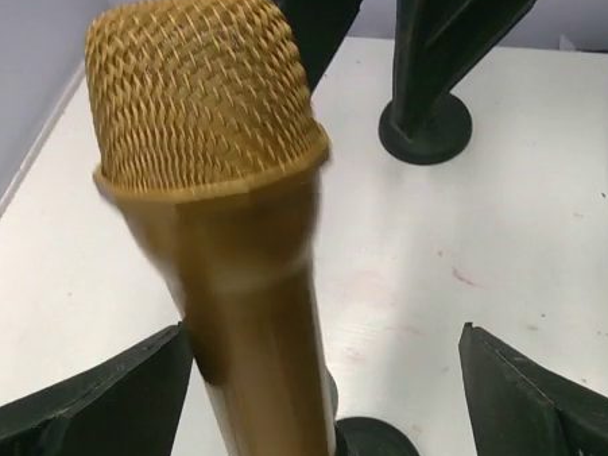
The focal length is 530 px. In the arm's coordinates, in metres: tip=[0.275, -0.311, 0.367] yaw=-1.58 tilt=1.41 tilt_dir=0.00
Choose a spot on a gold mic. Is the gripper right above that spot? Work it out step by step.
Gold mic: at (213, 143)
Where the gripper would land: (324, 341)
Offset right in the picture ≈ -0.008 m
Offset up in the picture ≈ 0.006 m
Picture right, in the arm's axes = (cos(yaw), sin(yaw)) = (cos(-1.58), sin(-1.58)) = (-0.009, -1.000)
Picture up, in the arm's axes = (-sin(yaw), cos(yaw)) = (1.000, -0.009)
Move = offset right × picture right + offset up × picture up = -0.008 × (-0.009, -1.000) + 0.006 × (1.000, -0.009) = (0.006, 0.008) m
New position = tip + move = (0.275, -0.311) + (0.006, 0.008) = (0.281, -0.303) m
Distance to move = √(0.006² + 0.008²) = 0.010 m
Lined up (within 0.02 m)? 0.010 < 0.02, so yes
